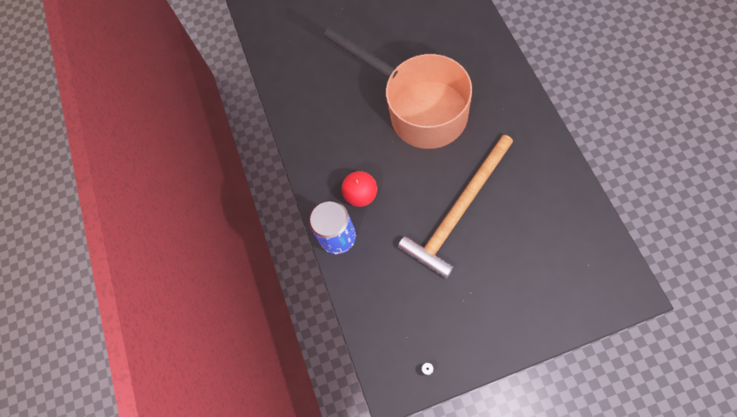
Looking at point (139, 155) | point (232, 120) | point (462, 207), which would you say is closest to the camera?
point (139, 155)

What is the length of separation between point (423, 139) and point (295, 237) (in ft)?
2.553

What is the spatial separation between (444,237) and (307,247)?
30.70 inches

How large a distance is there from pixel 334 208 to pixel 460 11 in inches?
23.16

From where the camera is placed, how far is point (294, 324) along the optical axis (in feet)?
5.602

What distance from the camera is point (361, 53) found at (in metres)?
1.161

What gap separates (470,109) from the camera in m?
1.209

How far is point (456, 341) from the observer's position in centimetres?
104.0

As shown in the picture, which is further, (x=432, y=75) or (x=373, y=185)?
(x=432, y=75)

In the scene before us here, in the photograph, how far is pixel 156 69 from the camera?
125.1 centimetres

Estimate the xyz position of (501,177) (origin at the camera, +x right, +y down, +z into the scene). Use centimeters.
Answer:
(26.9, -6.2, 114.6)

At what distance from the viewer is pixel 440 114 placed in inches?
47.57

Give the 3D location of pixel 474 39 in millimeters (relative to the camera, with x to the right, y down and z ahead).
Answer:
(237, -379, 1271)

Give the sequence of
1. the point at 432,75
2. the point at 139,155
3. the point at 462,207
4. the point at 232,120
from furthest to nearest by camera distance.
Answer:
the point at 232,120 > the point at 432,75 > the point at 462,207 > the point at 139,155

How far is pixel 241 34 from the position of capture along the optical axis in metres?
1.348

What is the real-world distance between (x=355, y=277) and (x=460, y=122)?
0.371 metres

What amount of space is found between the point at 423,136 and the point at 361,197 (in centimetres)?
17.7

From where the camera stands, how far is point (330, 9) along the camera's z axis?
1346 millimetres

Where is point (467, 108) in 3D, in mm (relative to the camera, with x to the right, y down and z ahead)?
(193, -197, 1112)

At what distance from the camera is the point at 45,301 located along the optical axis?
1.823m

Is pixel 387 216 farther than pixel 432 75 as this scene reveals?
No

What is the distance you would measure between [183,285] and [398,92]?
2.004 feet
